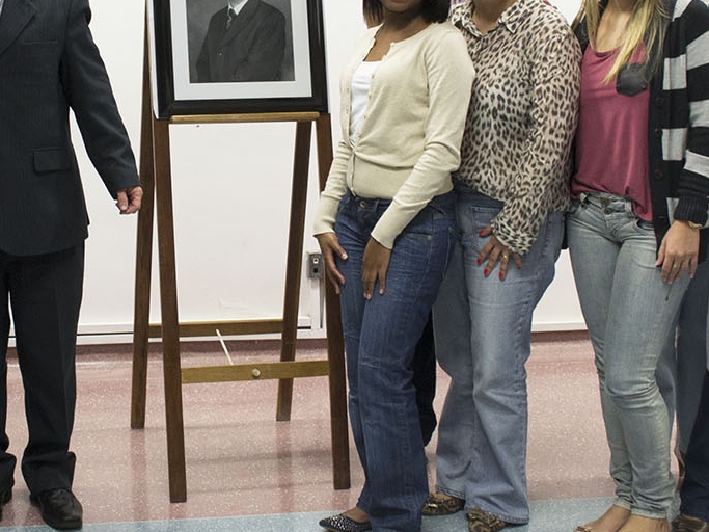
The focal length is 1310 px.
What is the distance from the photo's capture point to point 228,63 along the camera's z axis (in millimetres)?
3222

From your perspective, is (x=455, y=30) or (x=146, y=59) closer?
(x=455, y=30)

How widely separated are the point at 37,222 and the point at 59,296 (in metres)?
0.21

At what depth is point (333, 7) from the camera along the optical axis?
15.7 feet

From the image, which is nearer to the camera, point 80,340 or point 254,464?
point 254,464

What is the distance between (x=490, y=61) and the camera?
9.55 ft

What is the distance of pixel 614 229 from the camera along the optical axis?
2.91 metres

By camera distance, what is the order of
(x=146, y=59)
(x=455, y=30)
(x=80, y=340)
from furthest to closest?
(x=80, y=340) → (x=146, y=59) → (x=455, y=30)

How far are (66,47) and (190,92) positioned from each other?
0.34m

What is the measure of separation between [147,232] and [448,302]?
1061 mm

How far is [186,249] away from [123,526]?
178cm

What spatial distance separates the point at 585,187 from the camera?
296 centimetres

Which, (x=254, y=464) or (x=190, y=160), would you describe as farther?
(x=190, y=160)

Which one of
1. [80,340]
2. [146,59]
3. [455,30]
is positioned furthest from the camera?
[80,340]

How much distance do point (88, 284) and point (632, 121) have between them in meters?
2.45

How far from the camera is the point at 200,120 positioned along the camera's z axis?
3.23m

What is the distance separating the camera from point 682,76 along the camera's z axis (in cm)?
280

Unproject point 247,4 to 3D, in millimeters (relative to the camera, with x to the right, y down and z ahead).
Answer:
(-267, -652, 3235)

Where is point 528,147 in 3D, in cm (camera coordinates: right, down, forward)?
(38, -26, 289)

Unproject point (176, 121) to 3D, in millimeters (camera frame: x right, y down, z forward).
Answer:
(-444, -362, 3234)

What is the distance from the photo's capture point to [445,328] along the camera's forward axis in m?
3.17

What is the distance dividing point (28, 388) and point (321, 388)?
144 centimetres

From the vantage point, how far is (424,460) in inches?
117
